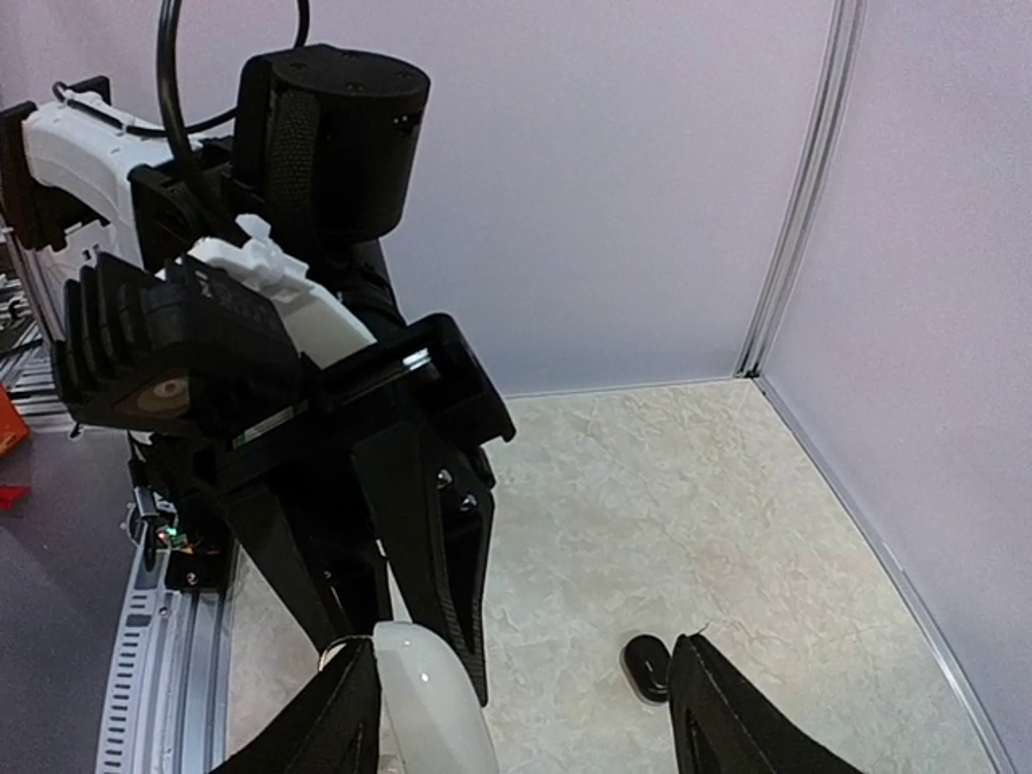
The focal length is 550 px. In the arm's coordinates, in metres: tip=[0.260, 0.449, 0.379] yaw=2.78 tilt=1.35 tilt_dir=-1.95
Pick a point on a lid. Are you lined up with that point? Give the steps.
Lid: pixel (424, 690)
Where the gripper would land if it went straight down: below the picture
Offset right in the picture ≈ -0.019 m
Offset up in the picture ≈ -0.002 m
Picture right, in the arm's axes = (cos(yaw), sin(yaw)) = (cos(2.78), sin(2.78)) = (-0.935, 0.354)
Picture up, in the arm's axes = (-sin(yaw), cos(yaw)) = (-0.354, -0.935)
Move = offset right × picture right + offset up × picture up = -0.019 × (-0.935, 0.354) + (-0.002) × (-0.354, -0.935) = (0.018, -0.005) m
New position = tip + move = (0.260, 0.449) + (0.018, -0.005) = (0.278, 0.444) m
Length of the move = √(0.018² + (-0.005)²) = 0.019 m
Lined up (within 0.02 m)? 0.019 < 0.02, so yes
